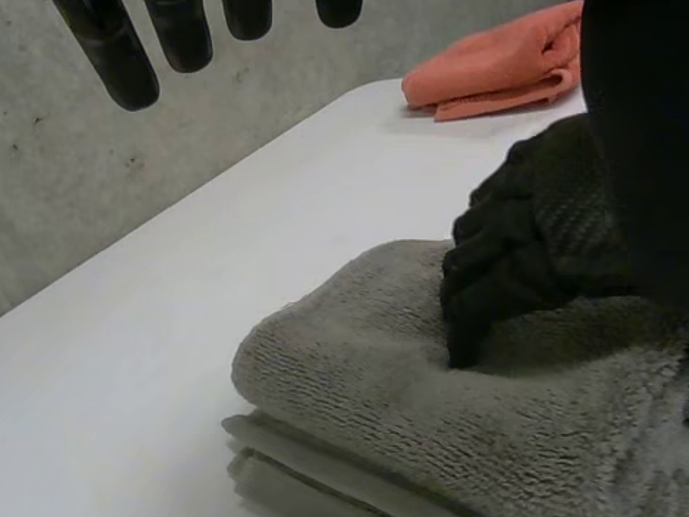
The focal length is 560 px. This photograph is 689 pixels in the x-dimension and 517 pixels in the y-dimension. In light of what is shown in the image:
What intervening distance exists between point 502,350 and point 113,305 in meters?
0.42

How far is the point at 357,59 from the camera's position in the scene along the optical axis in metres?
0.97

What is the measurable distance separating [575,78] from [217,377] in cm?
45.7

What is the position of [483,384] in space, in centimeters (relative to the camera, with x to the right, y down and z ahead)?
(5.5, 5.0, 22.6)

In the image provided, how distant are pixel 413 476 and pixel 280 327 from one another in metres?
0.11

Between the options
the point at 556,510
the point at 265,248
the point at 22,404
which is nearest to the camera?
the point at 556,510

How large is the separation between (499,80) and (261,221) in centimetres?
29.4

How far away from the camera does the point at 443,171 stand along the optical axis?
1.786ft

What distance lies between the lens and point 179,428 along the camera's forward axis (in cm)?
35.6

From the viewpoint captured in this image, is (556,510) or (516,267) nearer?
(556,510)

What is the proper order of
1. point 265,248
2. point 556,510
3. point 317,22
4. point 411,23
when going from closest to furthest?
point 556,510, point 265,248, point 317,22, point 411,23

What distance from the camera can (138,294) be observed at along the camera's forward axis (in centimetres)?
54.7

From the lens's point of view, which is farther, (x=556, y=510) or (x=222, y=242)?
(x=222, y=242)

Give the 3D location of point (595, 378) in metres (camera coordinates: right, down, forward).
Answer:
(0.092, 0.044, 0.205)

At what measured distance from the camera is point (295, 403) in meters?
0.26

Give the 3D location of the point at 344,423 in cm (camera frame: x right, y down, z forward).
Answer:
(0.0, 7.0, 24.4)

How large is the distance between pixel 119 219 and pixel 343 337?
526mm

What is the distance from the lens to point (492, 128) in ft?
1.94

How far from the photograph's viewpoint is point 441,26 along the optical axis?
3.720 feet

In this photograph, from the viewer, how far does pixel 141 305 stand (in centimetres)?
52.2

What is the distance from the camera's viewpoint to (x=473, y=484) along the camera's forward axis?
7.89 inches

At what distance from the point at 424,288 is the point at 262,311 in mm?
173

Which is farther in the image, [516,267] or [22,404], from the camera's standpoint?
[22,404]
